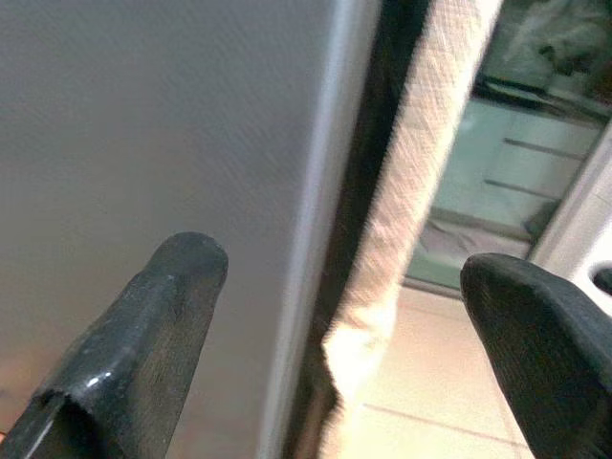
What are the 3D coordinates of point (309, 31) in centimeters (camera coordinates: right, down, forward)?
(-0.1, -5.6, 10.4)

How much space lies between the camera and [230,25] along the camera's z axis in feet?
0.345

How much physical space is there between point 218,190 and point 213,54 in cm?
4.3

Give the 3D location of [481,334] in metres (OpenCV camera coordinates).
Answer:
(0.040, 0.023, 0.091)

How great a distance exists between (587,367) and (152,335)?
0.218 ft

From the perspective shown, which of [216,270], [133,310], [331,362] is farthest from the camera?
[331,362]

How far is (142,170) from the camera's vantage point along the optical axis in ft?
0.434

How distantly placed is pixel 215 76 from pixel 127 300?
0.245ft

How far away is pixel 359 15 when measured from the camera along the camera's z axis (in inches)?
4.16

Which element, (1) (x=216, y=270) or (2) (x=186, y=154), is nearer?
(1) (x=216, y=270)

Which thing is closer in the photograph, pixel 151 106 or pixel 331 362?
pixel 151 106

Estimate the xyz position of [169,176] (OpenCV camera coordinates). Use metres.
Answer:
(-0.048, -0.021, 0.132)

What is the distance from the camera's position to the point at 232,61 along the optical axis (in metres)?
0.110

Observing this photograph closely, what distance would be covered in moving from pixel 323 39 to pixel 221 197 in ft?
0.196

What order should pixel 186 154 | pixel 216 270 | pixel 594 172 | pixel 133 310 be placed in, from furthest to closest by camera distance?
pixel 594 172, pixel 186 154, pixel 216 270, pixel 133 310

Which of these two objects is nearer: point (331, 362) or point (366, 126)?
point (366, 126)

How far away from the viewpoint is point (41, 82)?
0.399 ft

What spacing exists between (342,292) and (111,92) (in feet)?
0.357

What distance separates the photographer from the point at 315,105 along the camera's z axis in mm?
114

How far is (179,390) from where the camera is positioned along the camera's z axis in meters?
0.073

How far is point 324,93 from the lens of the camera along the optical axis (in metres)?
0.113

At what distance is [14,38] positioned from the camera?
0.116 meters
